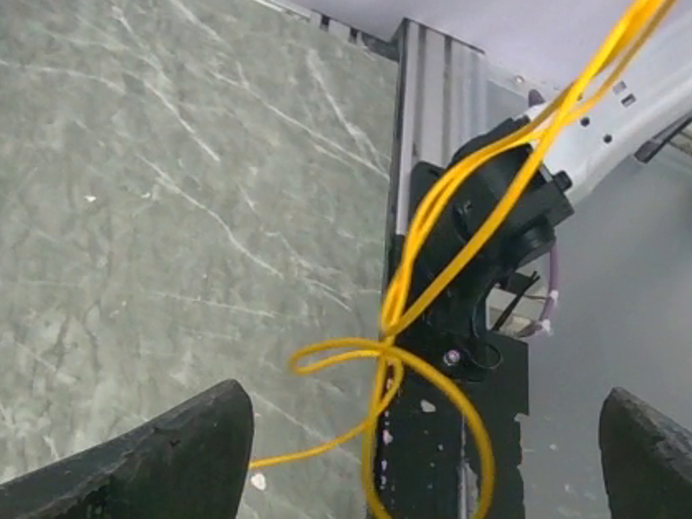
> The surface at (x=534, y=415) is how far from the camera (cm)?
It's about 54.3 cm away.
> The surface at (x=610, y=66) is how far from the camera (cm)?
It's about 45.1 cm away.
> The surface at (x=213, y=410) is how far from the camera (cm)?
It's about 12.9 cm away.
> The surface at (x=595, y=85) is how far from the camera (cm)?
It's about 45.7 cm away.
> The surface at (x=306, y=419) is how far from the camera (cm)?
It's about 47.7 cm away.
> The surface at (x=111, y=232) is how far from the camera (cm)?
It's about 49.6 cm away.
